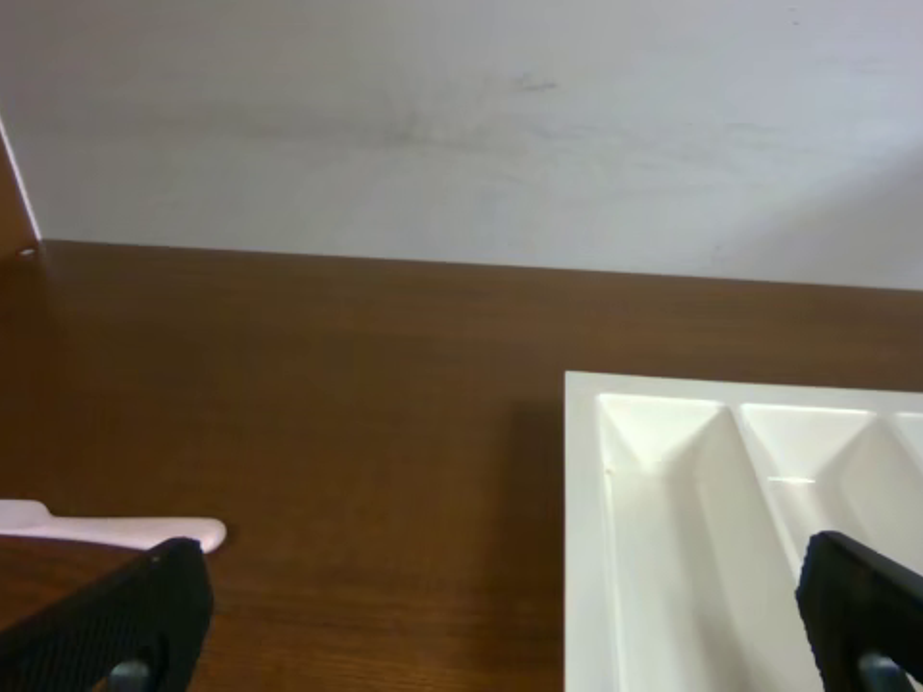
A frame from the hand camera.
[request] How much left-right adjustment before the fingers are lined up with the white plastic utensil? (Unit: cm)
[reply] left by 26.2 cm
[request] Where along the depth axis is the white plastic utensil, counting from the camera? (Unit: cm)
[reply] 32.0 cm
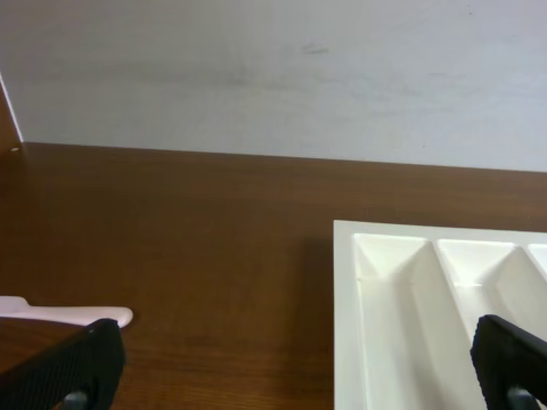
[request] How much left-right adjustment before the fingers are lined up with the white plastic utensil? (Unit: cm)
[reply] left by 26.2 cm
[request] Where along the depth axis is the white plastic utensil, counting from the camera? (Unit: cm)
[reply] 32.0 cm
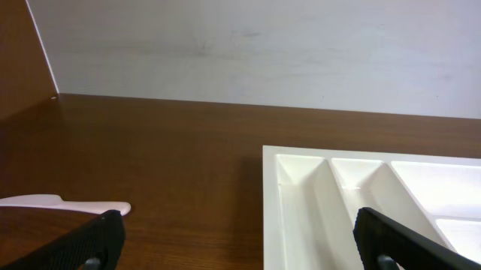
[request] How much left-right adjustment before the fingers are lined up with the white plastic utensil at (39, 201)? (Unit: cm)
[reply] left by 26.9 cm
[request] Where along the depth axis is the white plastic utensil at (39, 201), counting from the camera? (Unit: cm)
[reply] 32.1 cm
